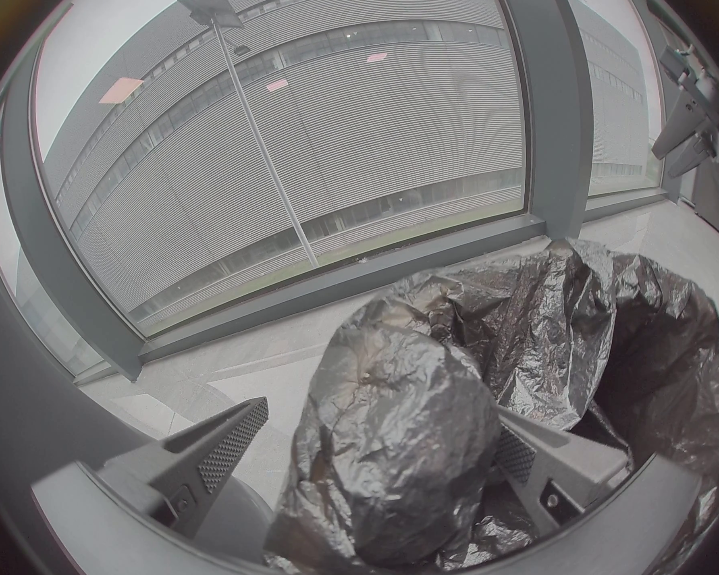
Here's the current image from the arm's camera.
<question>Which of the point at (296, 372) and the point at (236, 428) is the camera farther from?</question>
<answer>the point at (296, 372)</answer>
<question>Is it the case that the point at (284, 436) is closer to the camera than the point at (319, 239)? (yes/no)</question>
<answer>yes</answer>
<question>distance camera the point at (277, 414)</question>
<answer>approx. 12.0 inches</answer>
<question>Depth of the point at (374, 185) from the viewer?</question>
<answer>approx. 17.1 inches</answer>
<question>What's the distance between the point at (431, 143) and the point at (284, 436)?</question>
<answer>approx. 24.4 inches</answer>
